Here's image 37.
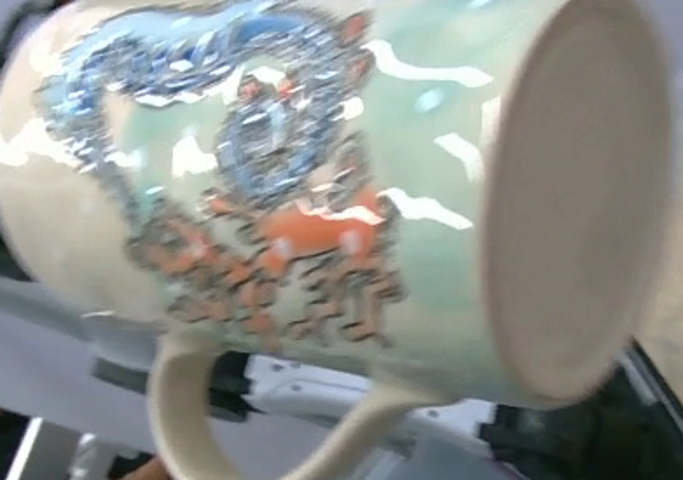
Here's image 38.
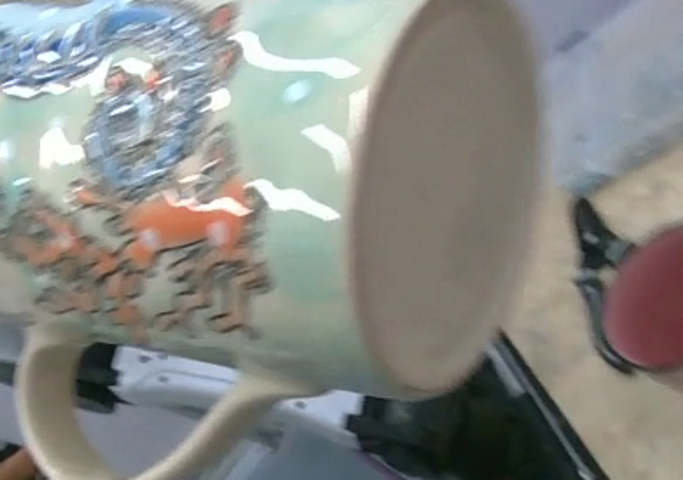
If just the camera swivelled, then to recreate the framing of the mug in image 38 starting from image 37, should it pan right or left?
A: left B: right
B: right
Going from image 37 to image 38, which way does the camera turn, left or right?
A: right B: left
A: right
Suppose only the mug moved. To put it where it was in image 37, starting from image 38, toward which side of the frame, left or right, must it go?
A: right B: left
A: right
